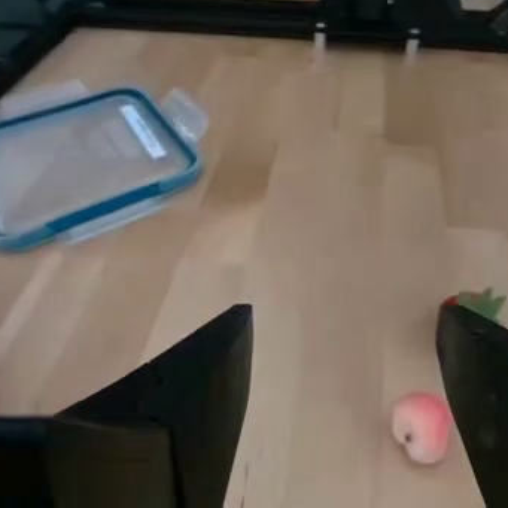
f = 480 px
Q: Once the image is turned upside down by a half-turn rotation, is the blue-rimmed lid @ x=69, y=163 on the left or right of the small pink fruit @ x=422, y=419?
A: Right
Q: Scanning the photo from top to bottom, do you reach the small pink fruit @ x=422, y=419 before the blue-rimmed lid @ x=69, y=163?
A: No
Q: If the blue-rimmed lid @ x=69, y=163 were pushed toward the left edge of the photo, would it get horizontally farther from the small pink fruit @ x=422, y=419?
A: Yes
